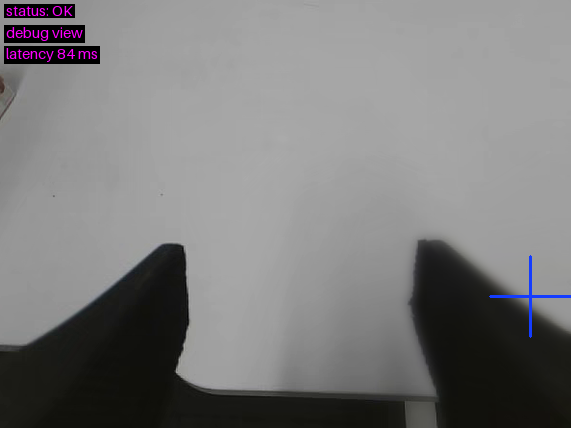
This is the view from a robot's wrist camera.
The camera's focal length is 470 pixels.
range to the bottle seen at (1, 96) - 45.0 cm
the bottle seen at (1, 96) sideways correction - left by 27.7 cm
